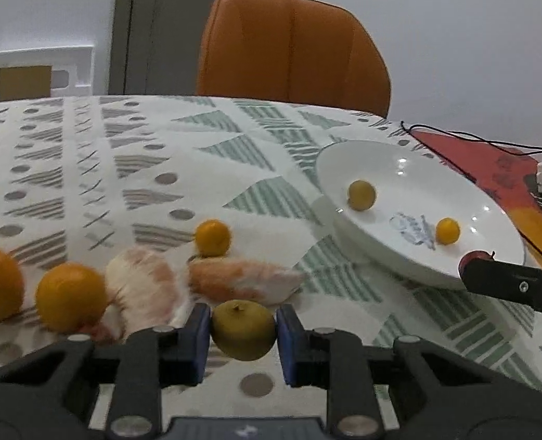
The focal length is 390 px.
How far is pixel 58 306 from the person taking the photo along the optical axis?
163 mm

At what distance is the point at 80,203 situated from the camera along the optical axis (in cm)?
25.7

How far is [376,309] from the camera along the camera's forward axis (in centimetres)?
24.5

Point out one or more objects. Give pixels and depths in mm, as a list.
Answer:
- small orange fruit [212, 237]: 246 mm
- orange chair [292, 52]: 787 mm
- plate [416, 176]: 384 mm
- small yellow-green fruit [243, 328]: 127 mm

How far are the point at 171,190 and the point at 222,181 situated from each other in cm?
4.4

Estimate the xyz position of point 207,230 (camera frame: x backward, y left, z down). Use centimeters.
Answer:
(-24.6, 4.1, 0.7)

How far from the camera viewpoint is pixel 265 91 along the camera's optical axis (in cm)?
76.3

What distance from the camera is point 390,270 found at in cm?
28.1

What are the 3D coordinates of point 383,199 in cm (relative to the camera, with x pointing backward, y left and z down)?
(-36.2, -10.9, -2.0)

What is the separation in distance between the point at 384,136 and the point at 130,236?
38.4cm

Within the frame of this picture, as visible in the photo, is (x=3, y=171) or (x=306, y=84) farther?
(x=306, y=84)

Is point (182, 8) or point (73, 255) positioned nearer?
point (73, 255)

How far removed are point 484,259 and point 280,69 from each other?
0.689 metres

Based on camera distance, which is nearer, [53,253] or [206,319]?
[206,319]

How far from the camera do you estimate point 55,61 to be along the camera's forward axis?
1.308m

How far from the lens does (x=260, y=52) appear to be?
72.4 cm

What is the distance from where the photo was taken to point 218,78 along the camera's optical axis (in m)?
0.649

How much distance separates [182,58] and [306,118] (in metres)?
1.255
